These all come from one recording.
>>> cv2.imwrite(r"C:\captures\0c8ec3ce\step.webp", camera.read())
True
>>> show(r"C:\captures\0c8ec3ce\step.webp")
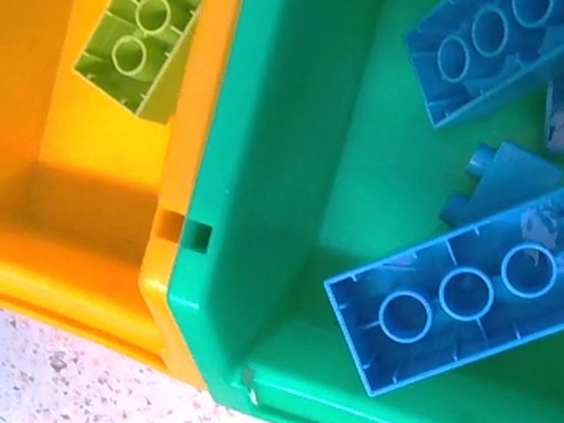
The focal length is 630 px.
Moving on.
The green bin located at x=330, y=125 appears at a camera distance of 19.3 centimeters.
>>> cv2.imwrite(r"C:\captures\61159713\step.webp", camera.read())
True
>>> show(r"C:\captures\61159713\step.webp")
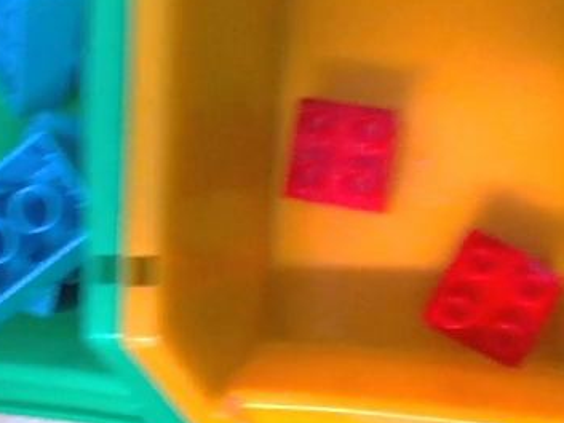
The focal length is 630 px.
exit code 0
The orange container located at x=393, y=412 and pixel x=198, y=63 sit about 10.2 centimeters from each other.
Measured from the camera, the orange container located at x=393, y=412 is 16.2 centimeters away.
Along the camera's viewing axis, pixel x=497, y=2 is 19.5 centimeters out.
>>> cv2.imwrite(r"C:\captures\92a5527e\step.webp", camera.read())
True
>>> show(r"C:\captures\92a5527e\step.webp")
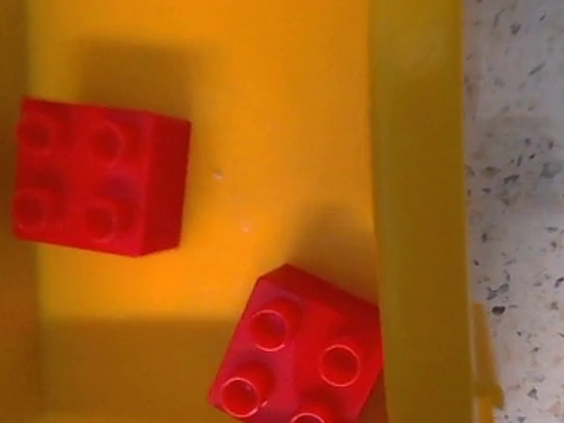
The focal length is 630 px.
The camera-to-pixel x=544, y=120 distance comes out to 13.3 centimeters.
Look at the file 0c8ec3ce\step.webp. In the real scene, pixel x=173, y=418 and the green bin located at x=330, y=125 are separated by 13.0 centimeters, point to point.
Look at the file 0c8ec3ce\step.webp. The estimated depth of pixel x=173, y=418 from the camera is 24.3 centimeters.
